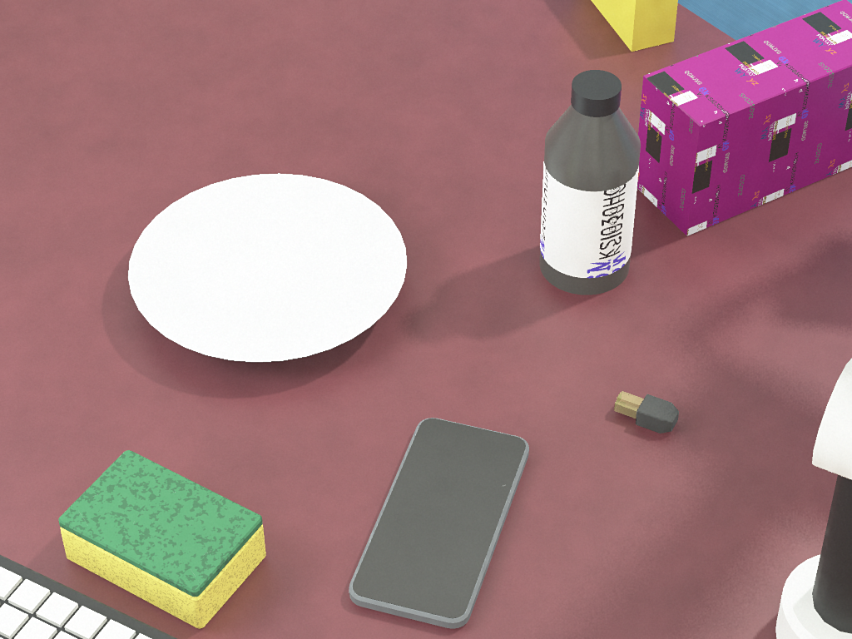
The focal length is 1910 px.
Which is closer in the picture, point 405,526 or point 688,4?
point 405,526

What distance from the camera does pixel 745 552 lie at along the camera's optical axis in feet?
3.53

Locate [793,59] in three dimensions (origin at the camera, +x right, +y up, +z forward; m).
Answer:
(0.241, 0.171, 1.251)

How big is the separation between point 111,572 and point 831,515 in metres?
0.39

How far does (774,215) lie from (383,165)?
270 mm

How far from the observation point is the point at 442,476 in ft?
3.63

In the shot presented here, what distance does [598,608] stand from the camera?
104.9cm

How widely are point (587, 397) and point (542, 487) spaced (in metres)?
0.08

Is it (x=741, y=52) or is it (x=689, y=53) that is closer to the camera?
(x=741, y=52)

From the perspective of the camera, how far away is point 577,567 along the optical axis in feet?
3.51

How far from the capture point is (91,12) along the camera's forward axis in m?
1.46

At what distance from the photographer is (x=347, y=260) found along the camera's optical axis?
124.6cm

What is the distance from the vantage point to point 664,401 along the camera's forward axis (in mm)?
1143

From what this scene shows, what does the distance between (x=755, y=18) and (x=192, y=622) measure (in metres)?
0.98

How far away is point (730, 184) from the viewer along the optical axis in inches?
49.49

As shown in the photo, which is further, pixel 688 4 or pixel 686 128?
pixel 688 4

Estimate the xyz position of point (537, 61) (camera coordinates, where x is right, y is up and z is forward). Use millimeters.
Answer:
(83, 191, 1409)

